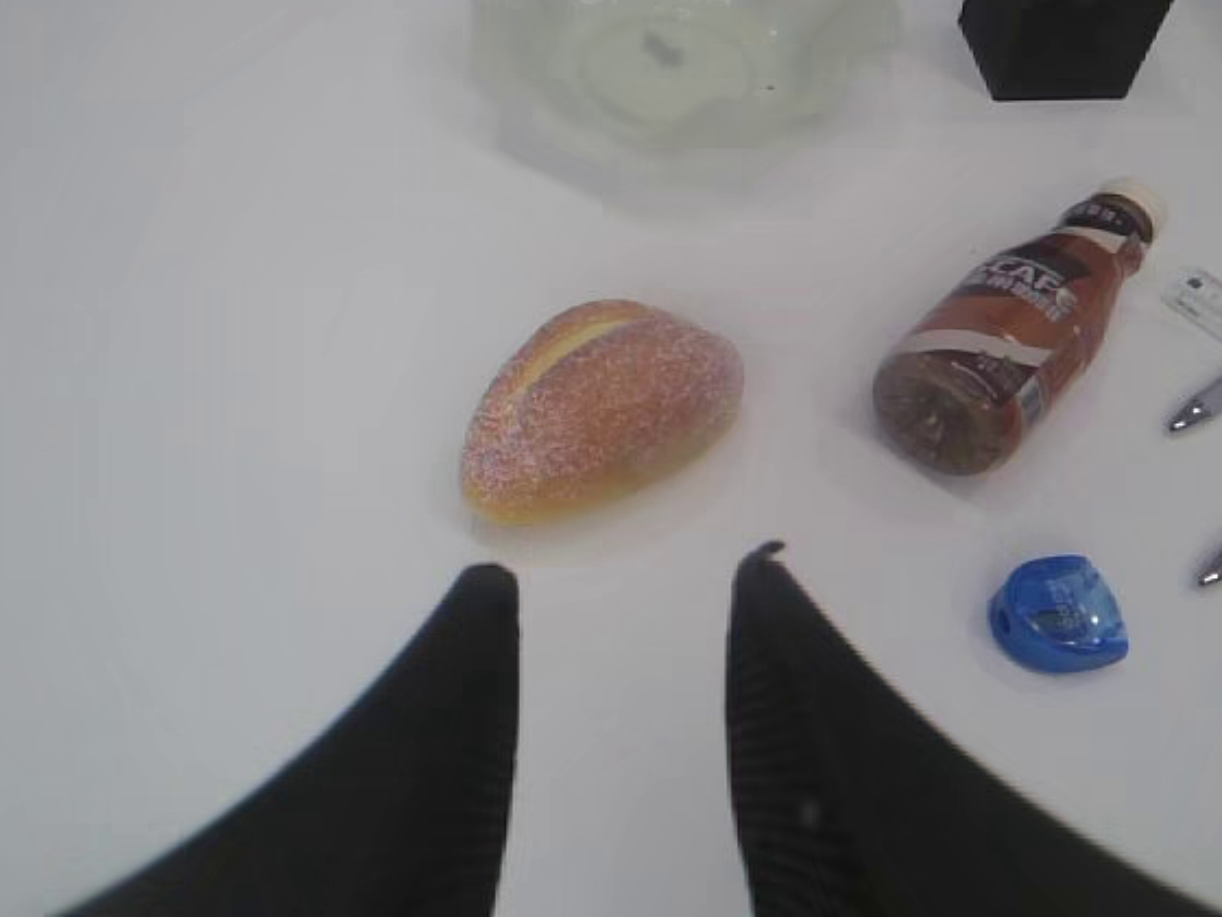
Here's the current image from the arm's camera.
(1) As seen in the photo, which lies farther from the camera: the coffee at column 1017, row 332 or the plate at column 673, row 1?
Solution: plate
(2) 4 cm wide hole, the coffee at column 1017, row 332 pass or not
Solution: no
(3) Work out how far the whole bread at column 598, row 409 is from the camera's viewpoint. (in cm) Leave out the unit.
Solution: 35.5
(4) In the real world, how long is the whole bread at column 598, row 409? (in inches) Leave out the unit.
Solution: 4.2
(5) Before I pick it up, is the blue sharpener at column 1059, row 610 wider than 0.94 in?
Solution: yes
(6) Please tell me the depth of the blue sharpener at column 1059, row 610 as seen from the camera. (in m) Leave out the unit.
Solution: 0.364
